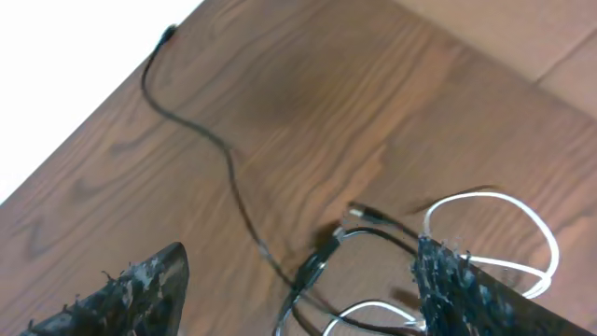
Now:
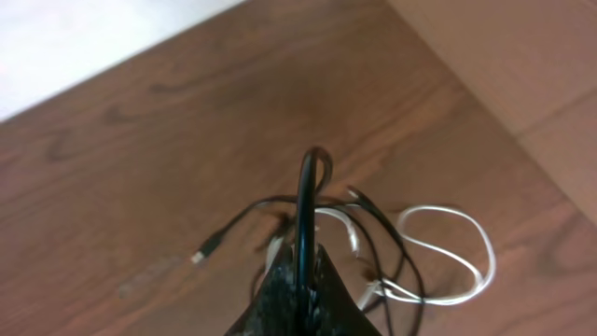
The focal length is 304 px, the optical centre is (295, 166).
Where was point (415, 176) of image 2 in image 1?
[426, 166]
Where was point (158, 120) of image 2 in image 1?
[126, 183]
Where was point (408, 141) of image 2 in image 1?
[406, 125]
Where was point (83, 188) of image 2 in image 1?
[68, 279]
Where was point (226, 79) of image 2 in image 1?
[185, 116]
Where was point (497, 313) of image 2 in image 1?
[577, 310]
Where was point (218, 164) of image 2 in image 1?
[200, 214]
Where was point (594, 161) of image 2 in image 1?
out of view
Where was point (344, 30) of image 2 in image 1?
[299, 18]
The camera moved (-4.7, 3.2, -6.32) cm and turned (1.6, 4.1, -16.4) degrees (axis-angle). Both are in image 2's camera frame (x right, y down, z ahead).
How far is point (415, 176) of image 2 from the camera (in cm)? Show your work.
Match in image 1: (426, 166)
Lens distortion: small
Without the rotation = (426, 166) rotated by (-1.6, -4.1, 16.4) degrees = (395, 207)
Disparity in y = 207 − 176 = 31 px
Pixels from centre = 207 − 166 = 41 px
Depth = (focal length × move down − pixels from centre × move ahead) / disparity = (304 × 3.2 − 41 × (-6.32)) / 31 = (972.8 − (-259.12)) / 31 = 1231.92 / 31 = 39.7 cm
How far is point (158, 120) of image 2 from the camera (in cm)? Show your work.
Match in image 1: (126, 183)
Lens distortion: small
Without the rotation = (126, 183) rotated by (-1.6, -4.1, 16.4) degrees = (98, 139)
Disparity in x = 98 − 158 = -60 px
Pixels from centre = 98 − 295 = -197 px
Depth = (focal length × move right − pixels from centre × move ahead) / disparity = (304 × (-4.7) − (-197) × (-6.32)) / (-60) = (-1428.8 − 1245.04) / (-60) = -2673.84 / (-60) = 44.6 cm
